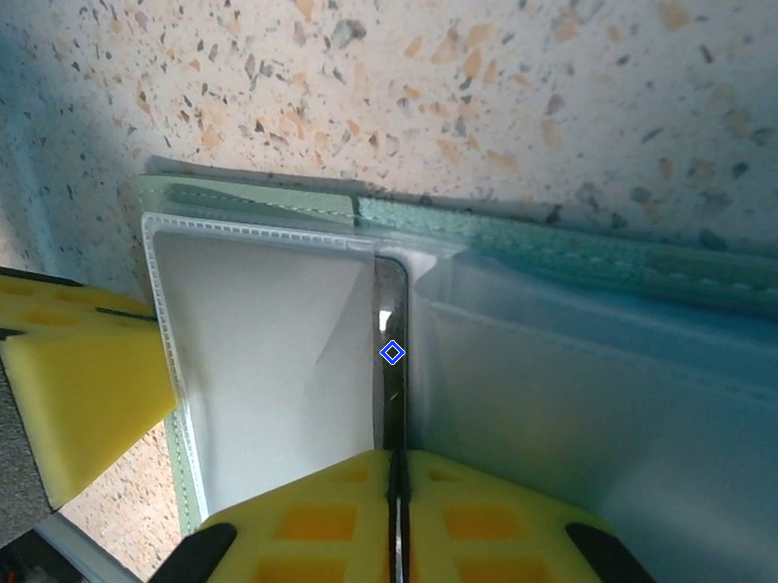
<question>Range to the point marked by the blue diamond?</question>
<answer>8.3 centimeters</answer>
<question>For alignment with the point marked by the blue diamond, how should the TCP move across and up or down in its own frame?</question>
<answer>Left by 0.1 centimeters / up by 2.7 centimeters</answer>
